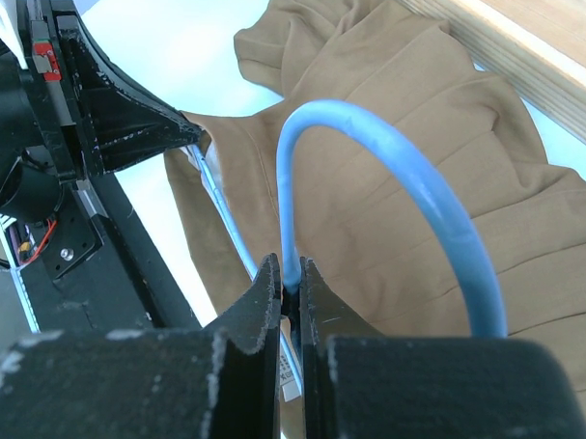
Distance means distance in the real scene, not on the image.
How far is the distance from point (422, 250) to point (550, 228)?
9.3cm

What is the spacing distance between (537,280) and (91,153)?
12.88 inches

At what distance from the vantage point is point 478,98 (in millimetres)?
319

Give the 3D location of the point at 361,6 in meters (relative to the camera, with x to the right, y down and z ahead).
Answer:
(0.071, -0.221, 0.389)

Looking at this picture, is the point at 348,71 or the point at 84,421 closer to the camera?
the point at 84,421

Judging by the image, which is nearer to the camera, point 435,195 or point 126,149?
point 435,195

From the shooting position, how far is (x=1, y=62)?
0.21 metres

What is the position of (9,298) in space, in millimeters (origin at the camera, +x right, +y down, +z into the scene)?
(-336, 94, 444)

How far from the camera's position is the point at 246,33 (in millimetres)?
419

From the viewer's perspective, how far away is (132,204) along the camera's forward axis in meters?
0.44

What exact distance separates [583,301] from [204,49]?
1.550 ft

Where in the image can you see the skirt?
(369, 209)

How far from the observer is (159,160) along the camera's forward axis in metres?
0.45

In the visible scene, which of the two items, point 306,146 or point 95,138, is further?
point 306,146

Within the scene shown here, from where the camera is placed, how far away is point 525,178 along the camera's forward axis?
0.29 m

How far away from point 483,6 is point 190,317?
399 mm

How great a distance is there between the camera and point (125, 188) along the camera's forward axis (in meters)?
0.45

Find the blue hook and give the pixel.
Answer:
(284, 209)

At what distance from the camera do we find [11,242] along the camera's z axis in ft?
1.55
